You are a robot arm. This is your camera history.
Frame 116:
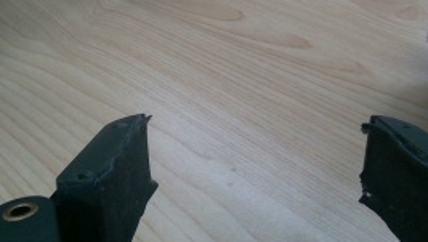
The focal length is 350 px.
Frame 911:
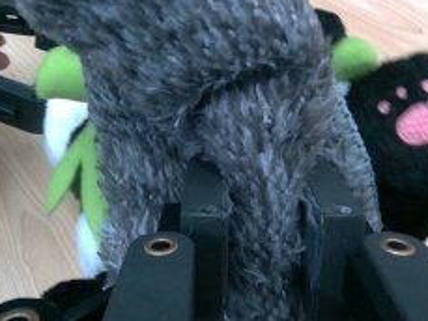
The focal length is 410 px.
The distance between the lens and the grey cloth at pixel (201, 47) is 3.0 inches.
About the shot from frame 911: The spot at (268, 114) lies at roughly 3.1 inches from the camera.
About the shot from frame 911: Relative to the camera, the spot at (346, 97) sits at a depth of 5.1 inches.
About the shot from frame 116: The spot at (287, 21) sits 8.8 inches from the camera.
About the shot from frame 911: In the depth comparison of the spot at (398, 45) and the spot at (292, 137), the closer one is the spot at (292, 137).
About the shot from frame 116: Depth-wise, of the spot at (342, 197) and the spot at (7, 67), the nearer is the spot at (342, 197).
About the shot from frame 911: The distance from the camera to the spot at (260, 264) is 3.3 inches.
